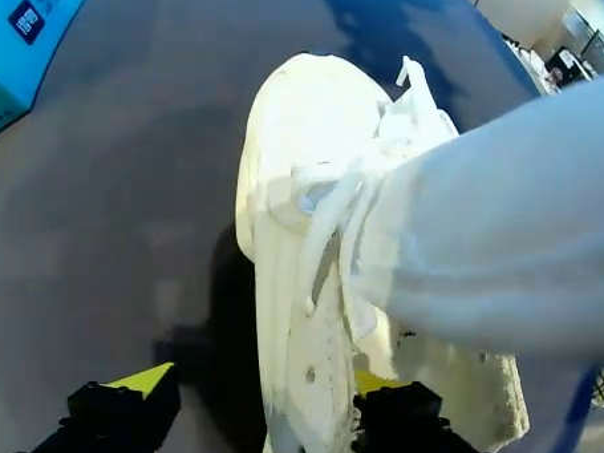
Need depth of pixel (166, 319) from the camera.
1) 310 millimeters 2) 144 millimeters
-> 2
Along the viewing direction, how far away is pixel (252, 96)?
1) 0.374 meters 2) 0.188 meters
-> 2
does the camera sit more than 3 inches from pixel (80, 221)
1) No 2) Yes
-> 2
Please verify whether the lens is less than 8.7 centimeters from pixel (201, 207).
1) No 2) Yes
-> 1
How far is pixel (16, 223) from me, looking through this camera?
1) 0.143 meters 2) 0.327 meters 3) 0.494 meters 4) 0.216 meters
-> 1
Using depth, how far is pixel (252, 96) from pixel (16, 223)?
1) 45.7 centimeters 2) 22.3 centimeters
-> 2
